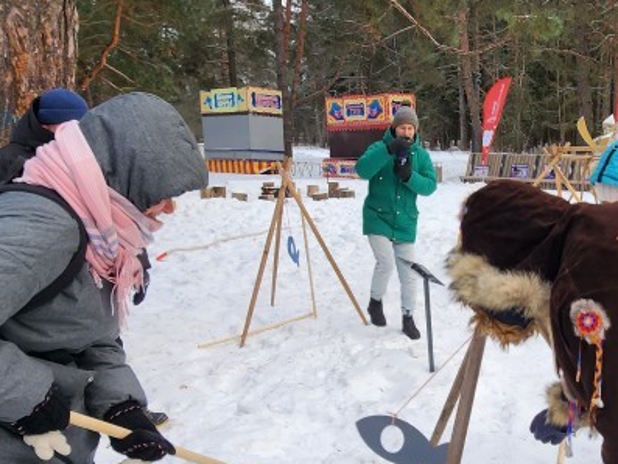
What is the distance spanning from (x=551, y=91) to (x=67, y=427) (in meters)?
29.7

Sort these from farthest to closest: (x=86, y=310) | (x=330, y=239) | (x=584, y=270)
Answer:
1. (x=330, y=239)
2. (x=86, y=310)
3. (x=584, y=270)

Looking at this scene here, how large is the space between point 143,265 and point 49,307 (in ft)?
1.36

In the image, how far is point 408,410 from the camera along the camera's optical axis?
377 centimetres

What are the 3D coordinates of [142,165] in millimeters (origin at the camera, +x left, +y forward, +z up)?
(366, 1661, 141)

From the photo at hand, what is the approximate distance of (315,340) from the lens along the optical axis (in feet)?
16.7

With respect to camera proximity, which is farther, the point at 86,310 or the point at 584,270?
the point at 86,310

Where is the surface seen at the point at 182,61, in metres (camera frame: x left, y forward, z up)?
(3.54, 21.92, 5.03)

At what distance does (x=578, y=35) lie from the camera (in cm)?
1844

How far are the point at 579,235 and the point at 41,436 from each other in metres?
1.23

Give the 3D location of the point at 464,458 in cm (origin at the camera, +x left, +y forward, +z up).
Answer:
(-78, 305, -114)

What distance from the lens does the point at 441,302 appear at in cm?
572

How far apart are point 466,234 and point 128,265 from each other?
86 centimetres

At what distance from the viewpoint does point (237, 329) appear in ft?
18.4

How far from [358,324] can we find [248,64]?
2367 centimetres

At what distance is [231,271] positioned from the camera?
7.86 meters

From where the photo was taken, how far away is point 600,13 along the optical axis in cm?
1401

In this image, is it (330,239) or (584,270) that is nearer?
(584,270)

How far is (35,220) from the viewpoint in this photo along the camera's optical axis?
148cm

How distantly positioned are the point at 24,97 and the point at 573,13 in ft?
39.7

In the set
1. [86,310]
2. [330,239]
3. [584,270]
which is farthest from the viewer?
[330,239]

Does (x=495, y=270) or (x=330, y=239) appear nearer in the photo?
(x=495, y=270)

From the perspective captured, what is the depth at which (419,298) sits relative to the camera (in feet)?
18.1
